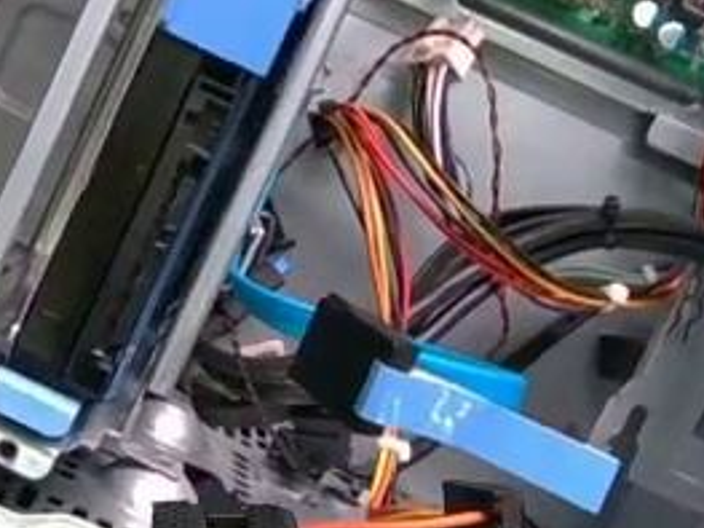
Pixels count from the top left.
The distance between the camera and the spot at pixel (x=105, y=518) comes out to 19 cm.
The direct distance between the spot at pixel (x=475, y=231) and the spot at pixel (x=33, y=226) works out to 13 cm.
Of the pair the spot at pixel (x=475, y=231) and the spot at pixel (x=683, y=36), the one farther out is the spot at pixel (x=683, y=36).
The distance between the lens and the spot at pixel (x=234, y=229) is 20 cm.
The camera sees the spot at pixel (x=277, y=79) at a depth of 19 cm.
The camera is separated from the spot at pixel (x=180, y=1) by 18 cm.
Measured in 3D, the distance from the spot at pixel (x=234, y=229) to the spot at pixel (x=277, y=79) is 3 cm.
The estimated depth of the spot at pixel (x=33, y=226) from the camera is 19 cm.
